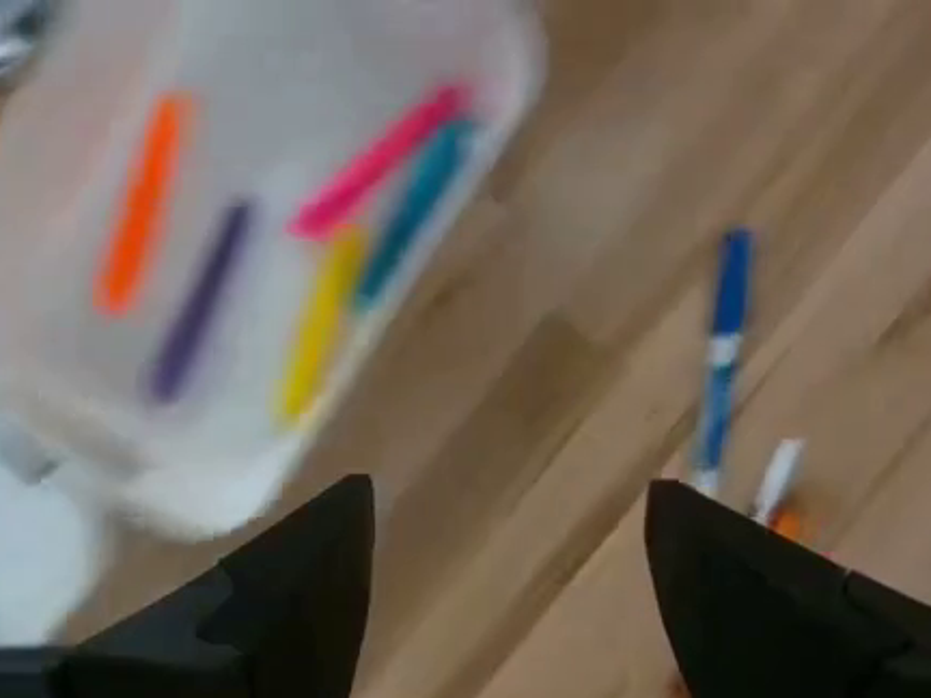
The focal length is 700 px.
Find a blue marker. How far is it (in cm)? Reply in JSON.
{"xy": [442, 158], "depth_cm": 28.7}
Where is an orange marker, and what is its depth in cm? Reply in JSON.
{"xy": [149, 186], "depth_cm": 27.7}
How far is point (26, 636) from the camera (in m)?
0.297
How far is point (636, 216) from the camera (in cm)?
30.1
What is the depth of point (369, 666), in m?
0.317
